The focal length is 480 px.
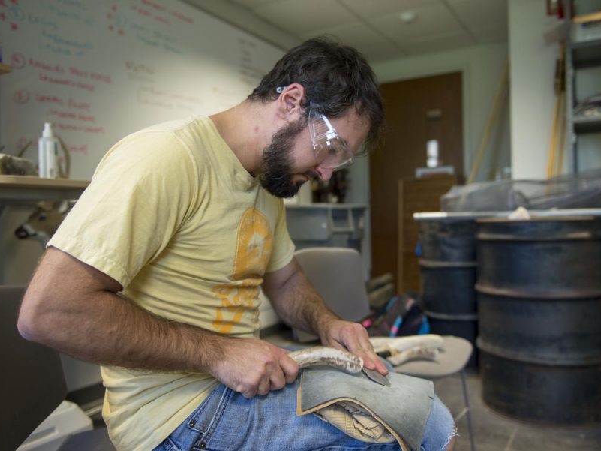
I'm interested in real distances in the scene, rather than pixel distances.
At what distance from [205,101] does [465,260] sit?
7.37 ft

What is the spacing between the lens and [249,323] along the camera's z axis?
1.06 metres

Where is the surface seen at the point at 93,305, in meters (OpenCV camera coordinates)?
(-0.31, 0.12, 0.73)

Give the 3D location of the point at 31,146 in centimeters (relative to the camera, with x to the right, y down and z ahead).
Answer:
(-140, -41, 254)

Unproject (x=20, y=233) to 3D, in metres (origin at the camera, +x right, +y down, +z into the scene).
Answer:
(-1.38, 0.04, 2.40)

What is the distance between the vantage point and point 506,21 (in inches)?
171

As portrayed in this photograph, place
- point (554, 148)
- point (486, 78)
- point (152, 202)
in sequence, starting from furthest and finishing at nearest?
point (486, 78)
point (554, 148)
point (152, 202)

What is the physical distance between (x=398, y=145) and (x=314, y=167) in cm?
456

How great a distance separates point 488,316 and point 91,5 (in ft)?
9.26

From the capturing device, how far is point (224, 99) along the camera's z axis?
12.8 feet

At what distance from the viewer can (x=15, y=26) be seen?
2462 millimetres

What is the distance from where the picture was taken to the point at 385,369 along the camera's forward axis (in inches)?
41.9

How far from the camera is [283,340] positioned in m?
3.65

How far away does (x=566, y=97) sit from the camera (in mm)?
3178

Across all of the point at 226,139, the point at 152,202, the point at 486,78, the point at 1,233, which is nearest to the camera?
the point at 152,202

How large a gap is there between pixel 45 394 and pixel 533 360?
2.06m

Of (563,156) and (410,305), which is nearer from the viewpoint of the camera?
(410,305)

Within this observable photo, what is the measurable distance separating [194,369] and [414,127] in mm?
4962

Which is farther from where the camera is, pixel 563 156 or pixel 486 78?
pixel 486 78

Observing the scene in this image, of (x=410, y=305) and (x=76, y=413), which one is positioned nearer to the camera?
(x=76, y=413)

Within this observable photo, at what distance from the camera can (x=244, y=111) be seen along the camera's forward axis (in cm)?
108

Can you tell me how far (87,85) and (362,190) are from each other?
3488mm

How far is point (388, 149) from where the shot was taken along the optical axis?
5.50 m
